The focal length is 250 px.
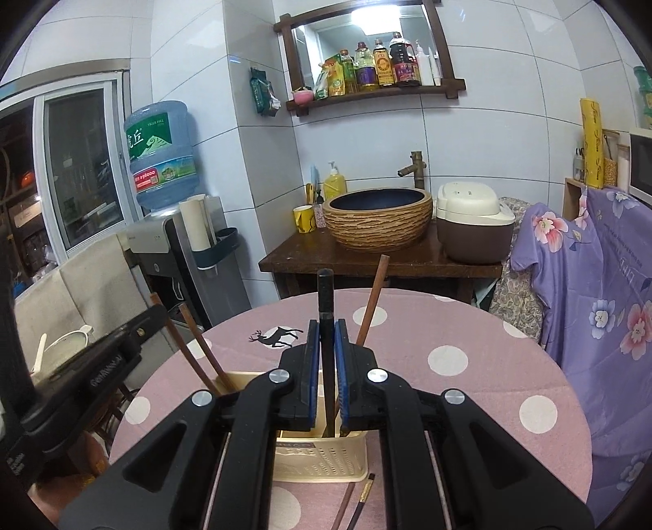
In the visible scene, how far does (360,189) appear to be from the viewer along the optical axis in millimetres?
1093

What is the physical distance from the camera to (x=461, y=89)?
0.701 meters

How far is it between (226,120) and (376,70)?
23.79 inches

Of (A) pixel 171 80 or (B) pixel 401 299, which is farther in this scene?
(A) pixel 171 80

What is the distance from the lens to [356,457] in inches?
6.69

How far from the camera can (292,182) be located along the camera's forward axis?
107.5 cm

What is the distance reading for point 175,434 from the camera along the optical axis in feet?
0.152

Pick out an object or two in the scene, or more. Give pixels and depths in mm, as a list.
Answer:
- wooden counter (411, 259): 694 mm
- black utensil handle (325, 294): 119 mm
- woven basin (379, 218): 685 mm

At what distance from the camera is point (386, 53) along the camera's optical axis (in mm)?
698

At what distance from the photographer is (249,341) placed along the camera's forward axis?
0.490m

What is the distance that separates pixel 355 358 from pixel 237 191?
87.9 centimetres

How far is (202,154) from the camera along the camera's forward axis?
819mm

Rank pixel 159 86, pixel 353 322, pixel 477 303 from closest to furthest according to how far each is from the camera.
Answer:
pixel 353 322, pixel 477 303, pixel 159 86

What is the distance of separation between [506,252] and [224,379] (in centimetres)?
70.4

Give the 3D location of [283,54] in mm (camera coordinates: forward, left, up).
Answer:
(875, 207, 1004)

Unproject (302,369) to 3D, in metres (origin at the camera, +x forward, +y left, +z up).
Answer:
(0.082, 0.008, -0.037)

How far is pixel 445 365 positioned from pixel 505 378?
4.24 inches

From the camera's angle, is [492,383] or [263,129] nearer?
[492,383]
